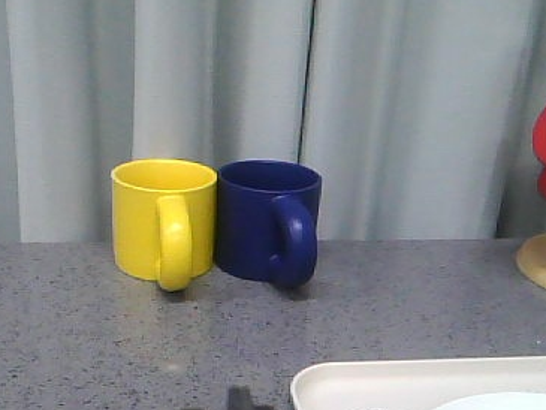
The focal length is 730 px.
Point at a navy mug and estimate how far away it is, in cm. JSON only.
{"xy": [267, 219], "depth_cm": 58.7}
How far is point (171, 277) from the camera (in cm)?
56.5
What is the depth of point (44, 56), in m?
0.608
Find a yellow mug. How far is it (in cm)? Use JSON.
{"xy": [163, 196], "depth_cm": 57.4}
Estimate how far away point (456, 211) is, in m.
0.711
